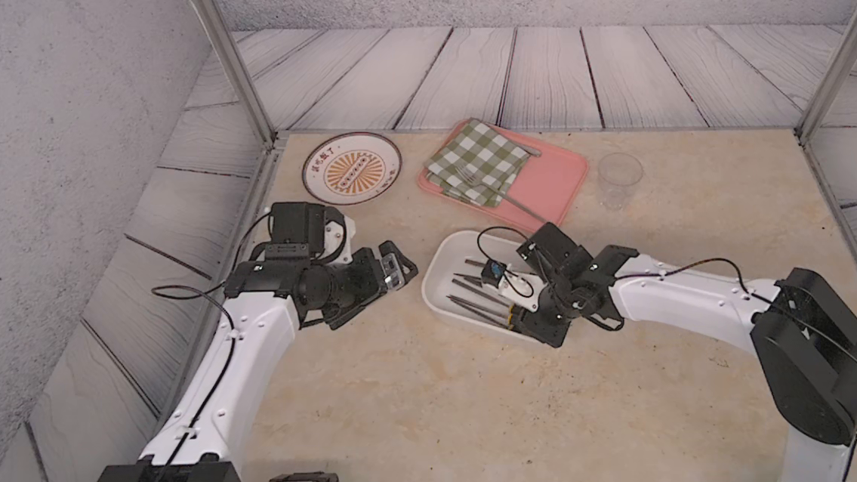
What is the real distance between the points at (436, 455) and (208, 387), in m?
0.446
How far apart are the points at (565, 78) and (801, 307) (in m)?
0.726
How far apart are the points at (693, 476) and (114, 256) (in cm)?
86.2
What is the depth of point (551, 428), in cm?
84.4
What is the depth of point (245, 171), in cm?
119.5
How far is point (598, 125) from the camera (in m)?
1.269
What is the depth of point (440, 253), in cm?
97.0
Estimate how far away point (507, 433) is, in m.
0.839
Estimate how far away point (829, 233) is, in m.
1.069
